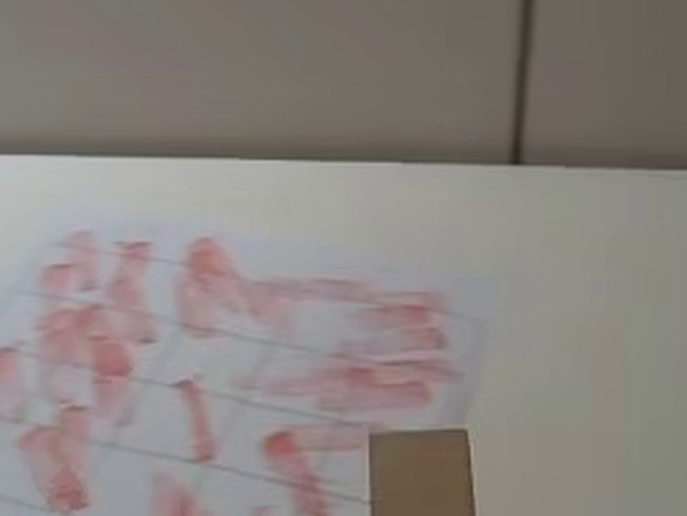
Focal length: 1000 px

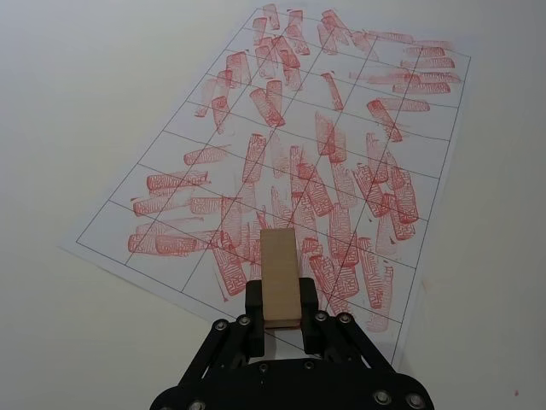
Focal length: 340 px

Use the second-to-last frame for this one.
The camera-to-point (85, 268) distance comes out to 44.6 cm.
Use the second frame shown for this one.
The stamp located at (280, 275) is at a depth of 17.4 cm.
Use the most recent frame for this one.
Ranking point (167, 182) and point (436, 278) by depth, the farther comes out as point (167, 182).
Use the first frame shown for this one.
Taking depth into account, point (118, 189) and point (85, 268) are 5.7 cm apart.
